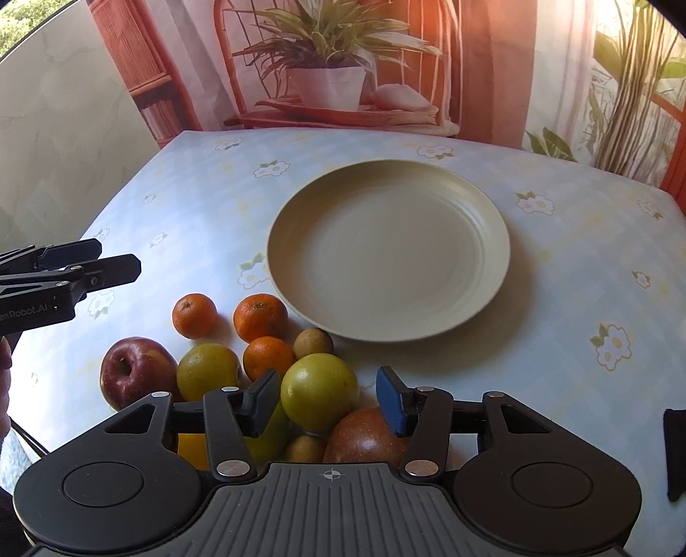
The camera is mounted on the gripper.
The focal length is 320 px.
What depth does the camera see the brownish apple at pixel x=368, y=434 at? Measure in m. Approximately 0.129 metres.
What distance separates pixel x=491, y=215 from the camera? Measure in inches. It's about 9.4 inches away.
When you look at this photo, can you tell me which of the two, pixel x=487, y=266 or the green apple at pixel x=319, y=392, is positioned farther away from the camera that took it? Pixel x=487, y=266 is the more distant one.
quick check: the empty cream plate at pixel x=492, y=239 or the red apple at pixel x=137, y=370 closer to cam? It's the red apple.
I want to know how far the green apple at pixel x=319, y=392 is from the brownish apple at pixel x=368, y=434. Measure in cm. The distance is about 2.9 centimetres.
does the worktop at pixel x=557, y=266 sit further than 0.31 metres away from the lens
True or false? False
